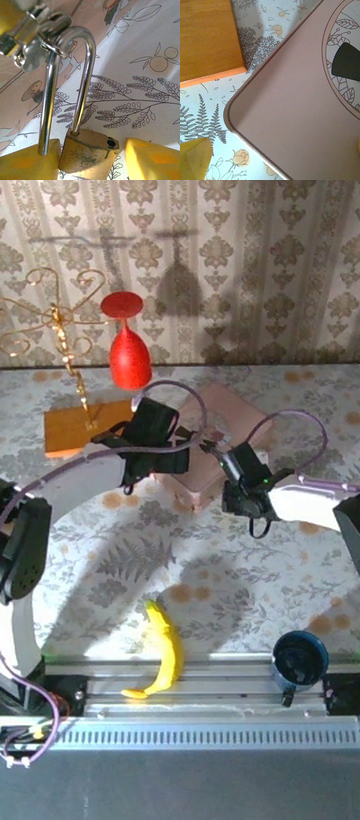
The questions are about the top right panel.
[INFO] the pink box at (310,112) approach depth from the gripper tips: 0.4 inches.
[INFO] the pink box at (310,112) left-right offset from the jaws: Right 0.7 inches.
